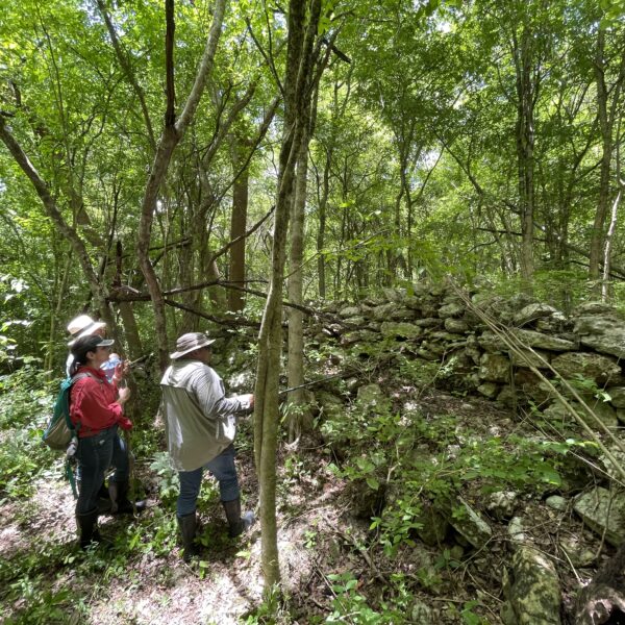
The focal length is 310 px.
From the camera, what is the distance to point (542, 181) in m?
7.27

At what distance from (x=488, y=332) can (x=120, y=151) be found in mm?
6369

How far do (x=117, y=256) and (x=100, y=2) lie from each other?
268 cm

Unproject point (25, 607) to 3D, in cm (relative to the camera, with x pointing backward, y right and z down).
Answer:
(-246, -229, 235)

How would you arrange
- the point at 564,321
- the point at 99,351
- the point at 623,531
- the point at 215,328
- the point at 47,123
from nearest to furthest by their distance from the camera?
the point at 623,531 → the point at 99,351 → the point at 564,321 → the point at 47,123 → the point at 215,328

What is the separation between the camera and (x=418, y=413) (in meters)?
3.38

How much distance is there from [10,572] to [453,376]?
518 centimetres

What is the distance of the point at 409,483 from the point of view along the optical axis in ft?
7.86

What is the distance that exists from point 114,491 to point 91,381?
1.59 metres

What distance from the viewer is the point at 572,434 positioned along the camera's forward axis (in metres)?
2.71

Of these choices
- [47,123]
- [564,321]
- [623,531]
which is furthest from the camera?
[47,123]

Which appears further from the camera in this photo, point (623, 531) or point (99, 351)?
point (99, 351)

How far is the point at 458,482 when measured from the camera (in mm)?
2447

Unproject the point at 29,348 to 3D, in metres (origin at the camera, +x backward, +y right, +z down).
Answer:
(-8.95, -8.19, 1.04)

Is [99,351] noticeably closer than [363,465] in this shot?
No

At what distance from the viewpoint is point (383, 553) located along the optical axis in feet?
8.68

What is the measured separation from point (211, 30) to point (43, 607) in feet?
16.2

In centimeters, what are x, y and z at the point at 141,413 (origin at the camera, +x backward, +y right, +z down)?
(-518, -287, 169)

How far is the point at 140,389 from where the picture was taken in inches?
241

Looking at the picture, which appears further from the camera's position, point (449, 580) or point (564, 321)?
point (564, 321)

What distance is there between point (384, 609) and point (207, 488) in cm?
234

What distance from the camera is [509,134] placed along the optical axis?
22.6 feet

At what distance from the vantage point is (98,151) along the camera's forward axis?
520cm
